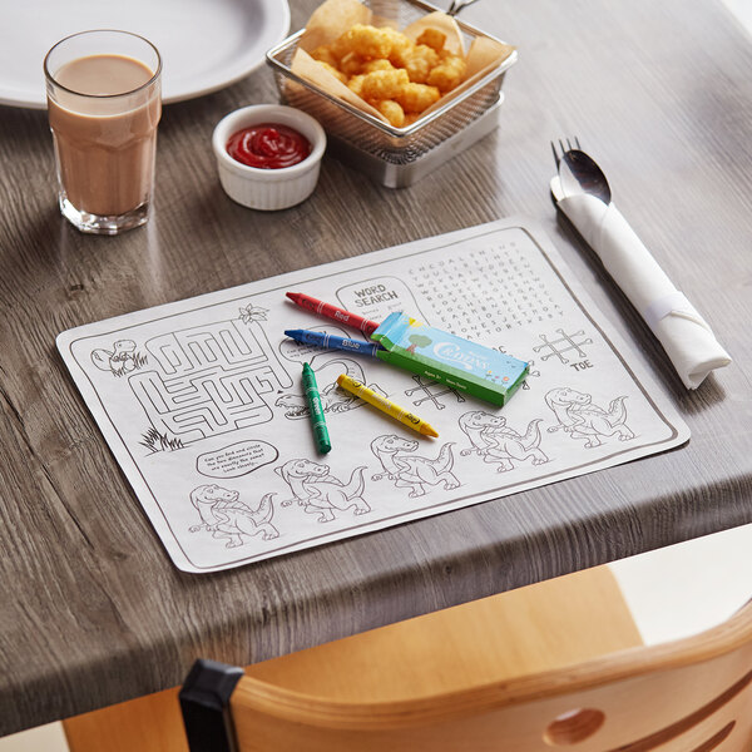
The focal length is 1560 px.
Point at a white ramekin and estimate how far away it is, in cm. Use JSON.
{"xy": [268, 179], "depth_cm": 112.4}
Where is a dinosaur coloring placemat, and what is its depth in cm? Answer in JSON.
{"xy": [379, 471], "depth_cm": 98.2}
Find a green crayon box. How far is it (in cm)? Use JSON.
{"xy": [449, 359], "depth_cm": 103.3}
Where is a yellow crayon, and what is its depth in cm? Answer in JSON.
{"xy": [386, 405], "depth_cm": 100.9}
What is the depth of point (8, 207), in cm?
113.0
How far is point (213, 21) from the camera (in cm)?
129.1
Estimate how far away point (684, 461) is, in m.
0.995
